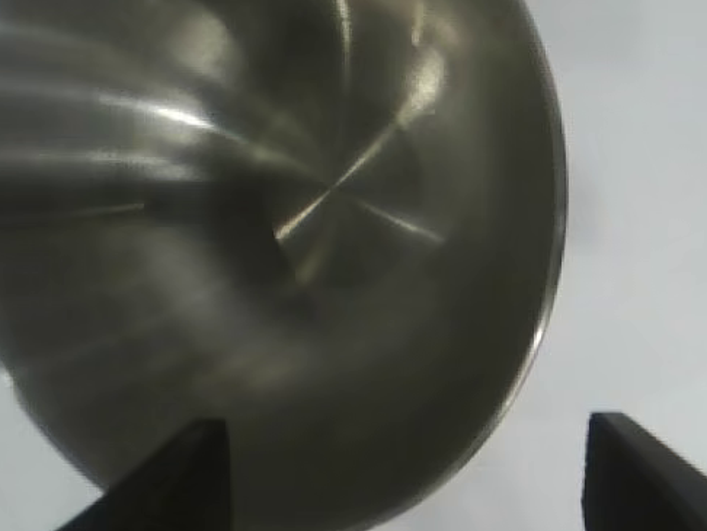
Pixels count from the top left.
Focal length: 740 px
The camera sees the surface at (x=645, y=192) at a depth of 0.24 m.
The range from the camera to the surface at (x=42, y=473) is 0.36 m.
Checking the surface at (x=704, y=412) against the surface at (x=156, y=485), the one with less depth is the surface at (x=156, y=485).
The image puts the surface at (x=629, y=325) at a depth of 0.25 m.
